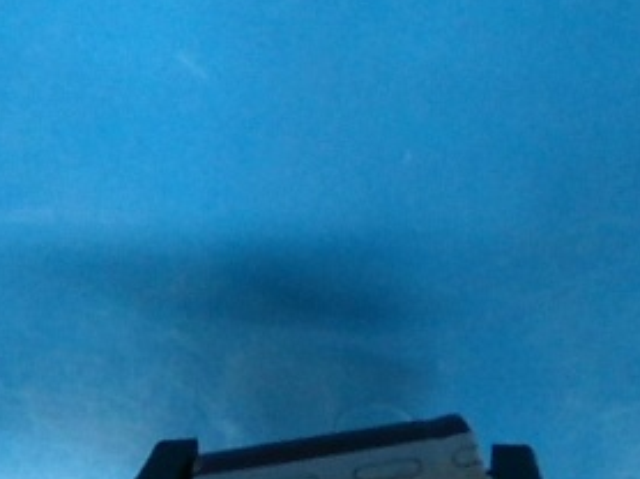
What depth does the camera see the point located at (348, 35) at? No need to be exact.
The picture puts the point located at (348, 35) at a depth of 139mm.
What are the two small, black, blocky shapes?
Gripper fingers
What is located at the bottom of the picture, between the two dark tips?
A grey object with a dark edge
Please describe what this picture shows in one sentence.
The picture shows a plain blue surface with a soft dark shadow across it, and a grey object with a dark edge lying between two dark gripper fingers at the bottom.
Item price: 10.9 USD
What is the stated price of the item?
The stated price of the item is 10.9 USD.
